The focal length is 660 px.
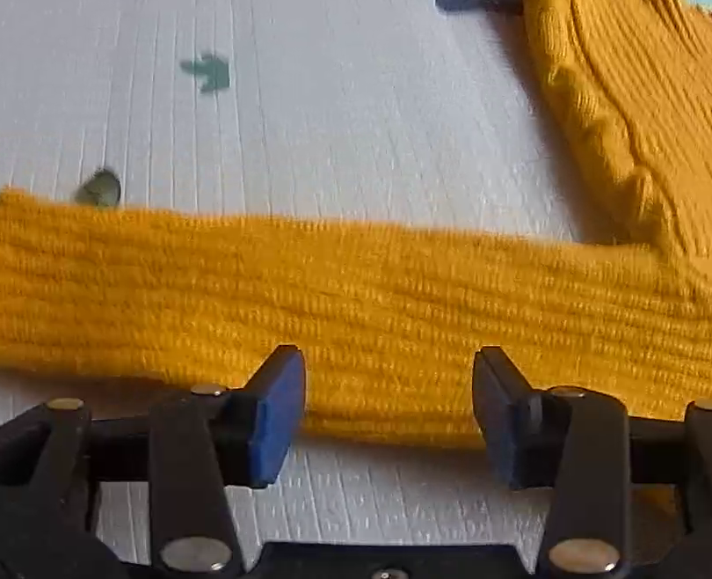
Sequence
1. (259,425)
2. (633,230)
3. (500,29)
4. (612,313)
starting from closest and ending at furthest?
(259,425)
(612,313)
(633,230)
(500,29)

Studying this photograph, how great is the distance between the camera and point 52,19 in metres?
0.258

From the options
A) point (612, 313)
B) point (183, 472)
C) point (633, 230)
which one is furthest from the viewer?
point (633, 230)

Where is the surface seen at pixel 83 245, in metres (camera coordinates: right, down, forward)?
(-0.086, -0.012, 0.195)

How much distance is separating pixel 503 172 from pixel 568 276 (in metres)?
0.073

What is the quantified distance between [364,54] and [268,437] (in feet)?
0.756

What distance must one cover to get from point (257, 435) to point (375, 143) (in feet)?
0.612

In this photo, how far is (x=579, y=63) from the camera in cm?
31.0

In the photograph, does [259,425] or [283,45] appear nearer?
[259,425]

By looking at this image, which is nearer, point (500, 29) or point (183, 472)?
point (183, 472)

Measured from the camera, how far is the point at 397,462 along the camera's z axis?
0.644 ft

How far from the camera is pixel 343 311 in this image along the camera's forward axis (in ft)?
0.658

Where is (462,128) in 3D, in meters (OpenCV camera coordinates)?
(0.048, -0.071, 0.284)

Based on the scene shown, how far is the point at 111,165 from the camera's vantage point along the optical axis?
22.8cm

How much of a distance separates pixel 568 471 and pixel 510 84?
26.7 cm

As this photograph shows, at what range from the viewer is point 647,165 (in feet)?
0.901

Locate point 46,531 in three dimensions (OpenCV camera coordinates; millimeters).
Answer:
(-34, 28, 64)

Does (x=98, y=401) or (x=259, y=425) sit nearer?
(x=259, y=425)

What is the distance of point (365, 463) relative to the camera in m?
0.194

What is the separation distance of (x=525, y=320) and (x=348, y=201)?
8.2cm

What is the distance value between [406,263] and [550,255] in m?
0.053

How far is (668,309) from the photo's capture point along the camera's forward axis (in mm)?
221

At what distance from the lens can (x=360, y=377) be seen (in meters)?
0.194
